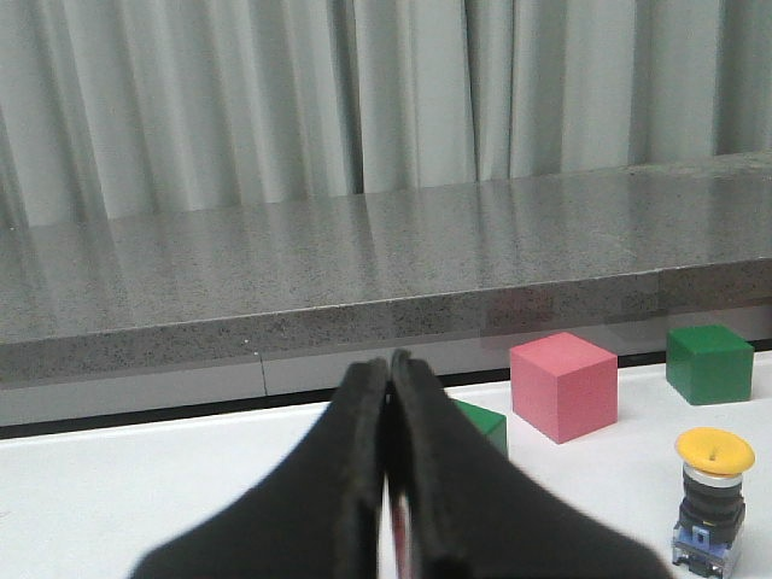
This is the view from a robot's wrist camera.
- Could you tell me how far apart the green cube located at (708, 358) and the pink cube located at (563, 376) really are (cm)?
- 13.1 cm
- How far is the pink cube located at (563, 376) from me, looking through this camera (cm)?
- 45.3 cm
- What's the pink cube located at (563, 376)'s width (cm)?
- 8.2 cm
- Need depth of the green cube located at (708, 358) from the camera. Report lengths in cm.
- 48.5 cm
